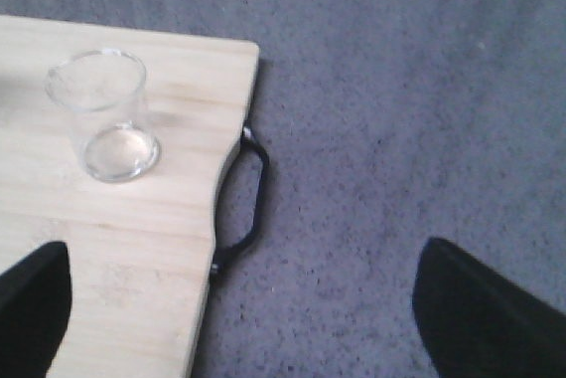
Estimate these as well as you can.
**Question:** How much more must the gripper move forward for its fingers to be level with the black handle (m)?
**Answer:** 0.12

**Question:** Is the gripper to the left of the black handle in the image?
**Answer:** No

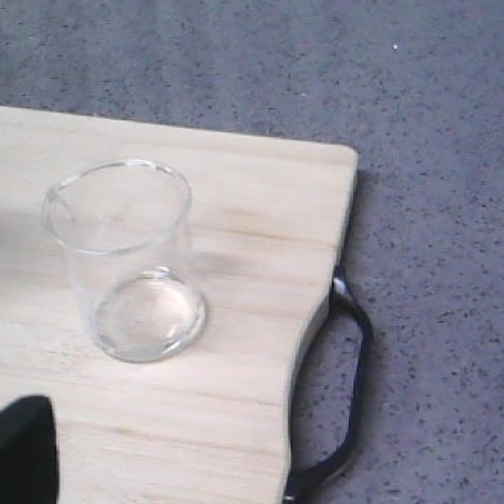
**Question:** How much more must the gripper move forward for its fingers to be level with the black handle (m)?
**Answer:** 0.11

